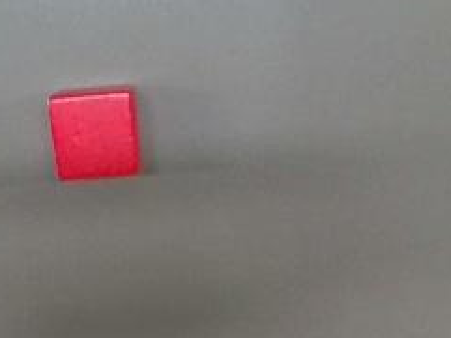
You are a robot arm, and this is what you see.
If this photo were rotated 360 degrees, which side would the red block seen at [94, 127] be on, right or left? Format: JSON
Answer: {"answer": "left"}
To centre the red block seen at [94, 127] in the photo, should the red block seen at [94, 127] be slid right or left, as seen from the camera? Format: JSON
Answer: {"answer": "right"}
